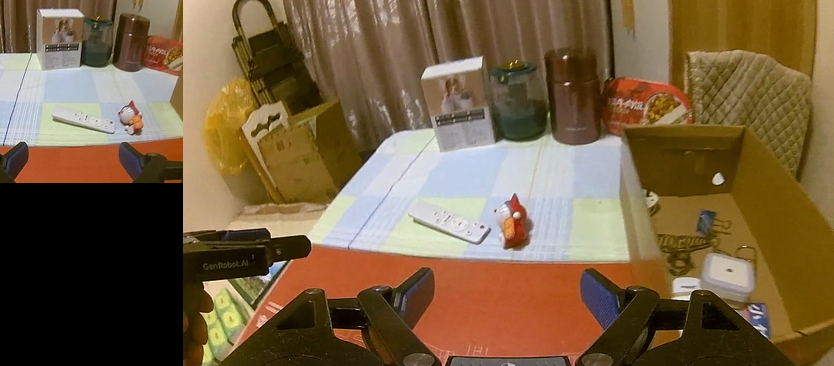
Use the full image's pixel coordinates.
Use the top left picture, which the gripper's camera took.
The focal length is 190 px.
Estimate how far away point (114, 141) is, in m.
0.396
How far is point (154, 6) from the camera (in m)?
0.833
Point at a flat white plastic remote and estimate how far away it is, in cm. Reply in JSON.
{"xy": [83, 119], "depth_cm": 42.5}
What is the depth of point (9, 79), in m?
0.557
